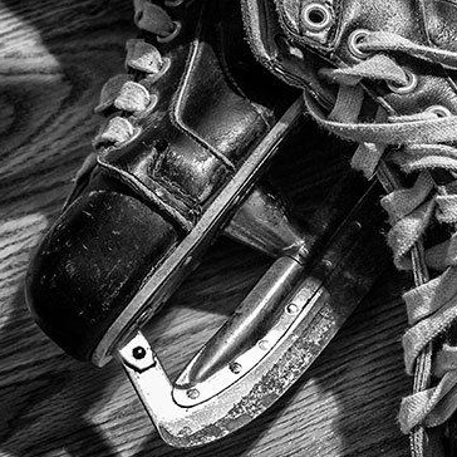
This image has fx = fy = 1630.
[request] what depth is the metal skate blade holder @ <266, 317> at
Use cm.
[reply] 69.7
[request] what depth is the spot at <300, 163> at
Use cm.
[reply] 75.0
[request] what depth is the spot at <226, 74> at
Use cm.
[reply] 68.5
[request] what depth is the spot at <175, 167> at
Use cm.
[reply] 66.8
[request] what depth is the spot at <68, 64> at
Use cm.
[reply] 78.7
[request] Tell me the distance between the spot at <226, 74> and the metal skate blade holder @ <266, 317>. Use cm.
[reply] 10.4
